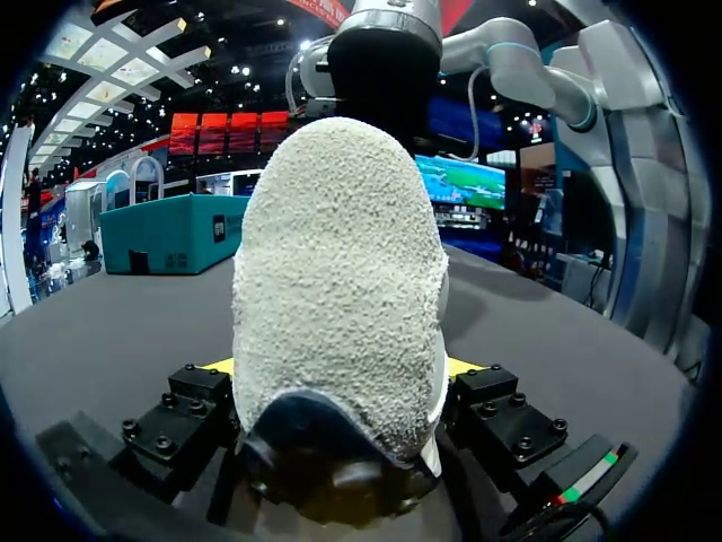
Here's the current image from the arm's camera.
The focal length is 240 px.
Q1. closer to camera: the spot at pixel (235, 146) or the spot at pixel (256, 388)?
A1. The spot at pixel (256, 388).

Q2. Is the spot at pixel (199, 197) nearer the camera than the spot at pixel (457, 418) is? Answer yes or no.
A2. No.

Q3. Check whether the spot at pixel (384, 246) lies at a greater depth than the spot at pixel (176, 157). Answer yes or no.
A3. No.

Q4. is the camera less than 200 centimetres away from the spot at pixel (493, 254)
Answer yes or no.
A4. No.

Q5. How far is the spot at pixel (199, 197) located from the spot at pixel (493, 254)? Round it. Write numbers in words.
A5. Three hundred nineteen centimetres.

